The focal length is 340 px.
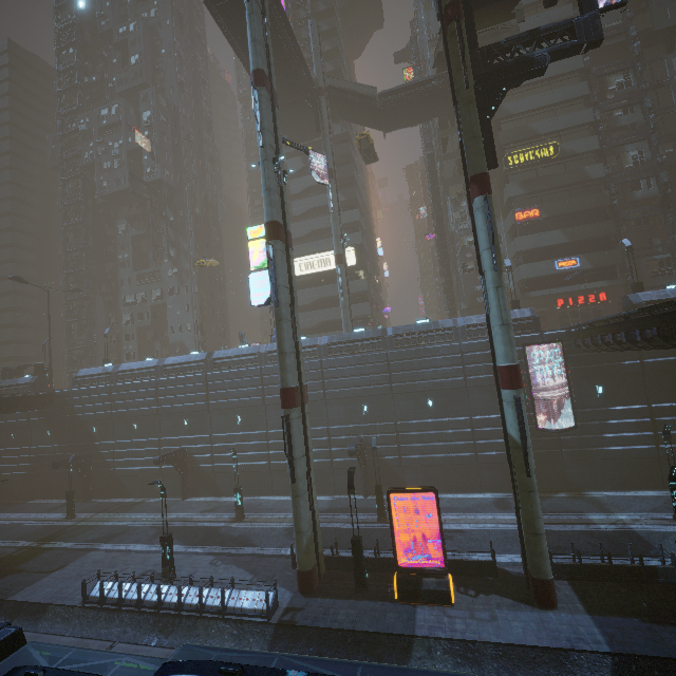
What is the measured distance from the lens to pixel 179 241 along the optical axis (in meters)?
52.6

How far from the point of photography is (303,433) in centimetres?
1812

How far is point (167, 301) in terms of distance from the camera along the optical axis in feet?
172

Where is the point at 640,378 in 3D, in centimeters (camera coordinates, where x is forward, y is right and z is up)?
(2441, 2185, -294)

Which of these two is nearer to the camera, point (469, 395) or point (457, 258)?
point (469, 395)

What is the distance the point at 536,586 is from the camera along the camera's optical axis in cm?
1428

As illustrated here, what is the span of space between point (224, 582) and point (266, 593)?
4.80 metres

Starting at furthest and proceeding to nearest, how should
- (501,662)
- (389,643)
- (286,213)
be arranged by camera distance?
(286,213) > (389,643) > (501,662)

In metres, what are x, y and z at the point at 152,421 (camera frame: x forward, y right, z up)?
(34.97, -19.18, -8.69)

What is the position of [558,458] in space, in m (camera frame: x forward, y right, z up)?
(25.23, 16.44, -9.03)

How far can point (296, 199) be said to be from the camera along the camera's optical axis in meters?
46.4

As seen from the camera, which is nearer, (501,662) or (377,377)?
(501,662)

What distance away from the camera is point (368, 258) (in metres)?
46.0

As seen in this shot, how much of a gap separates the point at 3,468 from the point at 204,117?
201 ft

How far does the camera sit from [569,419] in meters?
25.2

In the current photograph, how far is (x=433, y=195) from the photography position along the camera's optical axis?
41.3 metres

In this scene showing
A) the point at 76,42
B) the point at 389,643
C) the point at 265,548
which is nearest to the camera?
the point at 389,643

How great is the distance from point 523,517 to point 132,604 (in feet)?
64.1

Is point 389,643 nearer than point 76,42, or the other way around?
point 389,643

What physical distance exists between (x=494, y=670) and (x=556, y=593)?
161 inches

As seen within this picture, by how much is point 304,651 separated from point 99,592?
11487mm

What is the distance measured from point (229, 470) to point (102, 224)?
163 feet

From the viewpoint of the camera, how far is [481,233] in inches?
621
